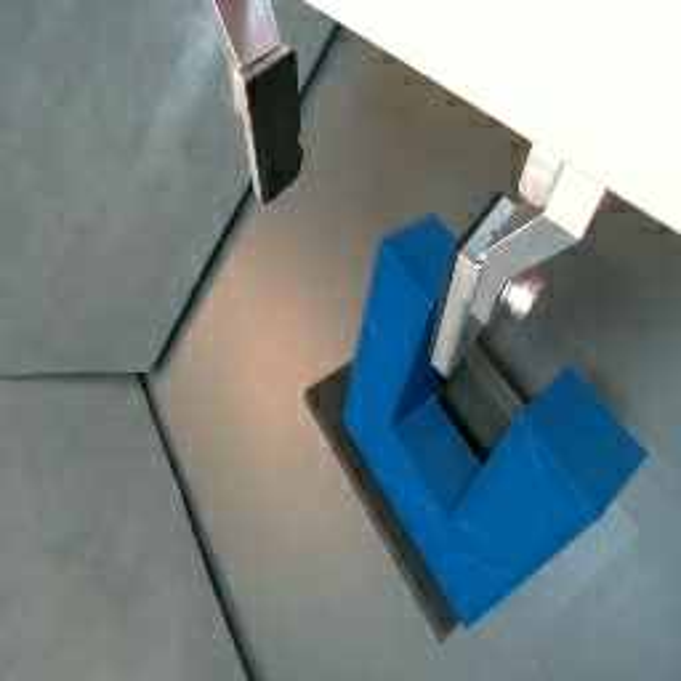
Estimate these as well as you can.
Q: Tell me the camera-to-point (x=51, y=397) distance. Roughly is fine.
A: 0.37 metres
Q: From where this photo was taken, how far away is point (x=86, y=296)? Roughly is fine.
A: 0.36 metres
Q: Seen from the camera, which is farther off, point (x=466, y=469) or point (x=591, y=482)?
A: Point (x=466, y=469)
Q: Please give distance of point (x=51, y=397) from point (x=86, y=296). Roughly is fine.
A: 0.08 metres
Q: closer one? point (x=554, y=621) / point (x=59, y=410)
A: Point (x=554, y=621)
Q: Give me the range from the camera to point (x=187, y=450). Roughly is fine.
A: 0.35 metres
